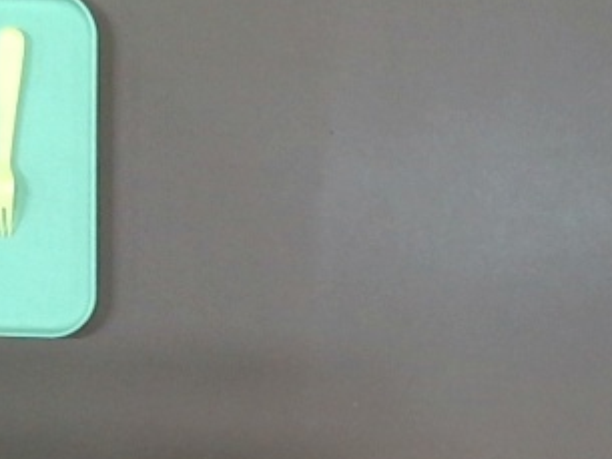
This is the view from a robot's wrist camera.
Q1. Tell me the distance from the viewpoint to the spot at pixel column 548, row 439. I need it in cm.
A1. approx. 59.5 cm

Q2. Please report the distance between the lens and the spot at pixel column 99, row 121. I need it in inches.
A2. approx. 25.1 in

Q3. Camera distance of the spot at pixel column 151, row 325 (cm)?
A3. approx. 62.9 cm

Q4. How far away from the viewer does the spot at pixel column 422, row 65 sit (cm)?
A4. approx. 61.7 cm

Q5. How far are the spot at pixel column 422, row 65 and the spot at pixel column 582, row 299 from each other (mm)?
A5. approx. 223 mm

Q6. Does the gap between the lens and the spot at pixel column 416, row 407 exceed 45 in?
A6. no

